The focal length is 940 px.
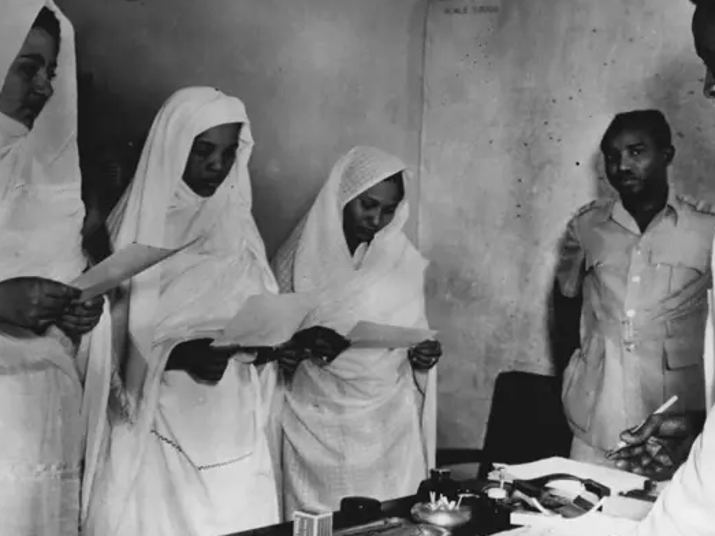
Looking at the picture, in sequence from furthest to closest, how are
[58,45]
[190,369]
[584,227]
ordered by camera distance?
[584,227] > [190,369] > [58,45]

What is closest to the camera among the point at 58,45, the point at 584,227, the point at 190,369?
the point at 58,45

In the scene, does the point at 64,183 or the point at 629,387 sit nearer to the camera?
the point at 64,183

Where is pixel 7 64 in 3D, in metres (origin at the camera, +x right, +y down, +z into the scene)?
(-0.85, -0.49, 2.28)

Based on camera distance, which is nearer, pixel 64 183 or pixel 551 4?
pixel 64 183

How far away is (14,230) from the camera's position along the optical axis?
2.44 metres

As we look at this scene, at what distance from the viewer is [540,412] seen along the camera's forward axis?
3.58 m

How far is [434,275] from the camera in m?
4.35

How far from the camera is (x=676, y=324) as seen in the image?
11.0 ft

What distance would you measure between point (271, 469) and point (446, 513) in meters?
1.49

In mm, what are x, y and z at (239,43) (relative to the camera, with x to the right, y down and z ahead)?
(-441, -843, 3511)

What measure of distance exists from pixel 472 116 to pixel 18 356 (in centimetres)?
244

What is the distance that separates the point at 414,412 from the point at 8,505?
183cm

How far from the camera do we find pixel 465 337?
4.28 meters

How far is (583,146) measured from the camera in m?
3.93

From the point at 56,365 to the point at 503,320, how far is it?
2198 mm

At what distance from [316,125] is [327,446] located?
1302 millimetres

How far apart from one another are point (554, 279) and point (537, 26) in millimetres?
1086

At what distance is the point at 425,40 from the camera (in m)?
4.30

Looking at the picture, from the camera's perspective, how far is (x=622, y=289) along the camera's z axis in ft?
11.2

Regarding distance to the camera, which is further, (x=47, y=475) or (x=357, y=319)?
(x=357, y=319)

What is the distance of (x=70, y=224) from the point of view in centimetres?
260

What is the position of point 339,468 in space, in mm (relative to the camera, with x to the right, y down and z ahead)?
(-70, 784, 3688)
